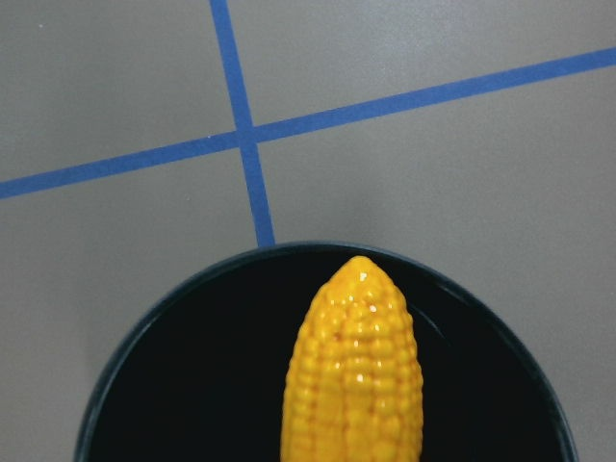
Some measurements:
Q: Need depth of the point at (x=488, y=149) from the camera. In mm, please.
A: 245
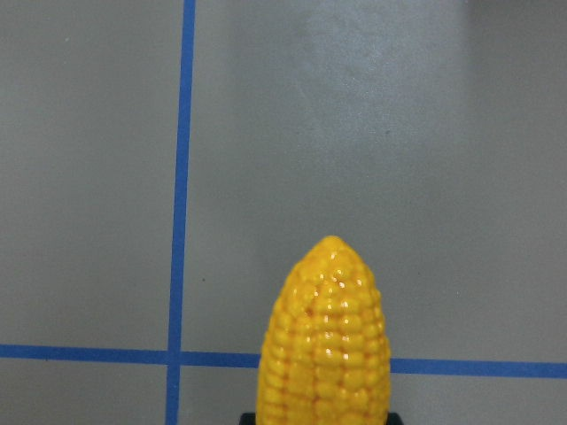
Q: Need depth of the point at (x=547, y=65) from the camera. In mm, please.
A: 294
